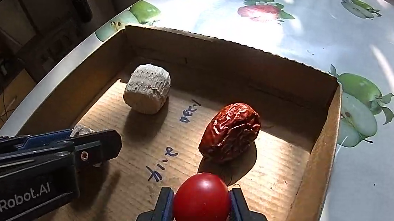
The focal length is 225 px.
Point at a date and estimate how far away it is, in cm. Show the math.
Location: (230, 131)
Edge pixels: (205, 158), (253, 108)
Size in the image = √((253 - 205)² + (158 - 108)²) = 69 px
True size ≈ 4.3 cm
Depth = focal length × true size / size in the image = 225 × 4.3 / 69 = 14.0 cm
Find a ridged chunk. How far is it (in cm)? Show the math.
Location: (146, 93)
Edge pixels: (127, 82), (168, 95)
Size in the image = √((168 - 127)² + (95 - 82)²) = 43 px
True size ≈ 3.2 cm
Depth = focal length × true size / size in the image = 225 × 3.2 / 43 = 16.7 cm
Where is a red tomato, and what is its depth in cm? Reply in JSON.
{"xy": [201, 203], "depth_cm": 10.7}
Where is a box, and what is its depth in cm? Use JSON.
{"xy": [323, 139], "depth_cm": 12.5}
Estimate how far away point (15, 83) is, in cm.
111.7
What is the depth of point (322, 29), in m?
0.23
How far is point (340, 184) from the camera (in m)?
0.13
